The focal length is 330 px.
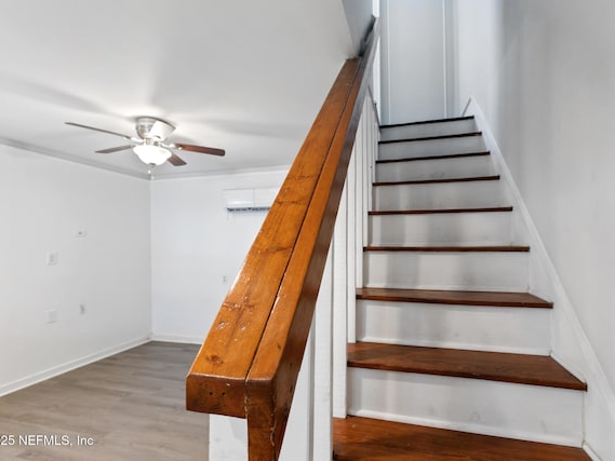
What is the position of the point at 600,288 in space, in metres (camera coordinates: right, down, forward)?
(0.84, 0.17, 0.91)

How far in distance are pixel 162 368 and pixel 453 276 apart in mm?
3140

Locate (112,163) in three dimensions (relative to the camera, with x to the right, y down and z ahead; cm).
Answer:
(-219, -76, 380)

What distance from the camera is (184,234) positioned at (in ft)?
14.4

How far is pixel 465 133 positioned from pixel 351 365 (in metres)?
2.26

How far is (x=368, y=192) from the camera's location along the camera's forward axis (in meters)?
1.76

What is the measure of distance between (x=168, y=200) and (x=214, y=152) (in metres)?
2.29

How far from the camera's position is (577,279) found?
1038 millimetres

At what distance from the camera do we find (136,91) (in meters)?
1.98

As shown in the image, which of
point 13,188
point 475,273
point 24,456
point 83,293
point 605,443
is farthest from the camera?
point 83,293

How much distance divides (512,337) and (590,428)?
0.34 metres

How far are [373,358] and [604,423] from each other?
2.06 feet

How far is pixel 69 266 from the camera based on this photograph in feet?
11.4

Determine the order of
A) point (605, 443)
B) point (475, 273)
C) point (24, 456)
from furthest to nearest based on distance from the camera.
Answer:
point (24, 456)
point (475, 273)
point (605, 443)

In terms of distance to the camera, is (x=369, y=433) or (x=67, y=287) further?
(x=67, y=287)

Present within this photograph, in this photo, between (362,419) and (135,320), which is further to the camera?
(135,320)

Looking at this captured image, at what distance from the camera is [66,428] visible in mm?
2362

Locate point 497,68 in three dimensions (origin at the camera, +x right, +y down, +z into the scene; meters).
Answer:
(1.21, -1.03, 2.03)

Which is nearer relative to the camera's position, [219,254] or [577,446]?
[577,446]

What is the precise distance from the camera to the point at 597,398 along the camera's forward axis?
34.2 inches

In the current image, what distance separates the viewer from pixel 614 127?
32.8 inches

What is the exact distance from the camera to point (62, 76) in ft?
5.94

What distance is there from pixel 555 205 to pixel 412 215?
0.64 m
